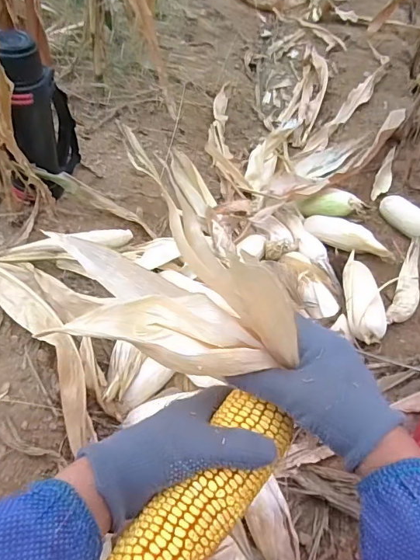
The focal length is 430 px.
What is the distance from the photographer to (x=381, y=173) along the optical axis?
3.806ft

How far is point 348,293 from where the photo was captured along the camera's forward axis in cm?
86.4

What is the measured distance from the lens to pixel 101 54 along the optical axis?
121.0 cm

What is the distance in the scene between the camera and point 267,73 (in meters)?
1.758

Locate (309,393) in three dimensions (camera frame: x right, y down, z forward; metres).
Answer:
(0.068, 0.077, 0.296)

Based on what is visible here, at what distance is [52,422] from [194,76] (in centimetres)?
119.6

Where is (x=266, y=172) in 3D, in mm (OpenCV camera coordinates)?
(155, -296, 1191)

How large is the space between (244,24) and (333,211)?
131.9 cm

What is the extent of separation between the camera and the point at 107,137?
115.4cm

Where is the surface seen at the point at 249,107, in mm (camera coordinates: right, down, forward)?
(141, -615, 1548)

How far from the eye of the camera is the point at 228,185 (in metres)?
1.202

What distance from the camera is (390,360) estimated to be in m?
0.792

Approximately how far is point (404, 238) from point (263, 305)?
856 mm

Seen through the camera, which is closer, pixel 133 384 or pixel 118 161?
pixel 133 384

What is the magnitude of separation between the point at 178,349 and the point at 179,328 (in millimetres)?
14

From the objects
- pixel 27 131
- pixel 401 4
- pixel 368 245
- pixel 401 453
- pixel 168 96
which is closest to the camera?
pixel 401 453

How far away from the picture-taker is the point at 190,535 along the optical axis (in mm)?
274

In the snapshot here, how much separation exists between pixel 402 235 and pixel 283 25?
1.592m

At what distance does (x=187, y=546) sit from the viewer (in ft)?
0.892

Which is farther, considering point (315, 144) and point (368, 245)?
point (315, 144)

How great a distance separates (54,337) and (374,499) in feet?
1.855

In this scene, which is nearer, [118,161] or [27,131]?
[27,131]

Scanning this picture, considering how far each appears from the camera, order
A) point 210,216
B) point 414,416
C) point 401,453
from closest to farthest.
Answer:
1. point 401,453
2. point 414,416
3. point 210,216
